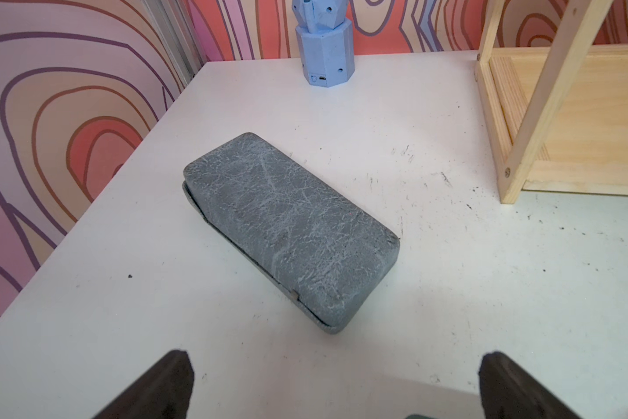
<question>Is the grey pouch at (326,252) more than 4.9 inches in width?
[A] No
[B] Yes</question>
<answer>[A]</answer>
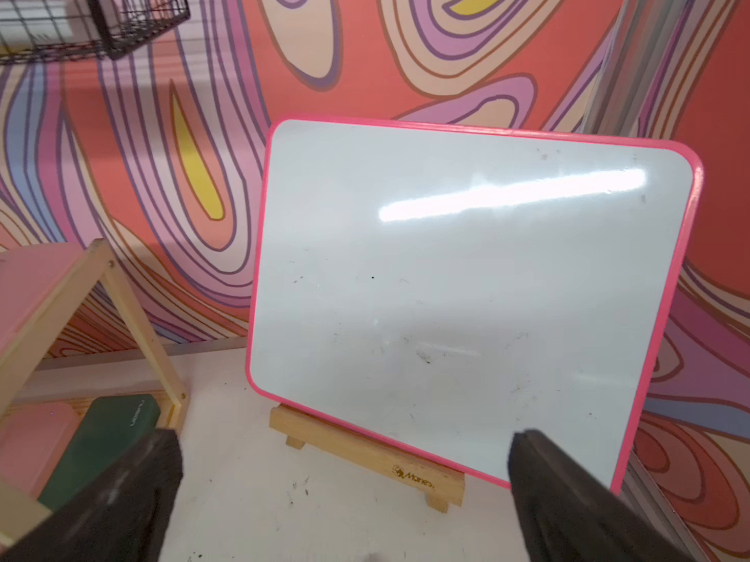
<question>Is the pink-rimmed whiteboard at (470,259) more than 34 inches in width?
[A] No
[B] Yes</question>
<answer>[A]</answer>
